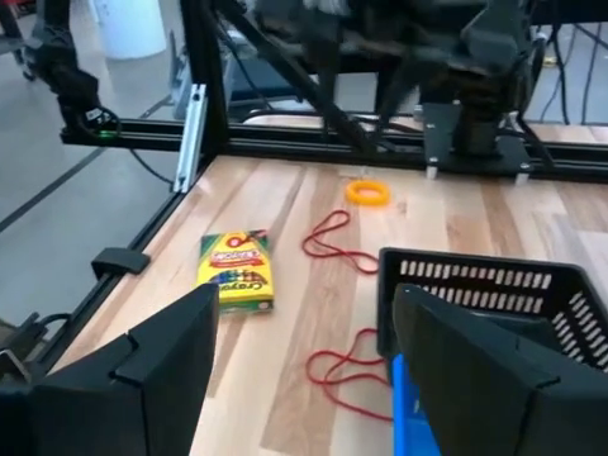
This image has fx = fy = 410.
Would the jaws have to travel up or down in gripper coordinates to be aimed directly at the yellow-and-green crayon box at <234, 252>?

You'd move down.

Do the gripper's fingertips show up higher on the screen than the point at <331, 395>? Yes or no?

Yes.

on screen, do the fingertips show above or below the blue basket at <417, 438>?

The fingertips appear above the blue basket at <417, 438> in the photo.

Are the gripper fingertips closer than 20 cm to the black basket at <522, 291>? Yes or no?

No.

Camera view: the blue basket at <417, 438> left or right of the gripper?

Easy: right.

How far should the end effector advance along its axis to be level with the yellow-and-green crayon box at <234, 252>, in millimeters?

293 mm from the fingertips.

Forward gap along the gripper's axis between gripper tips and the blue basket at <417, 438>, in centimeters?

Still 10.9 cm.

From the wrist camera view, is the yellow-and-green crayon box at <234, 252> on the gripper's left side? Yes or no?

Yes.

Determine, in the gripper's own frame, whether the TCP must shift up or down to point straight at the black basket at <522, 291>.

You'd move down.

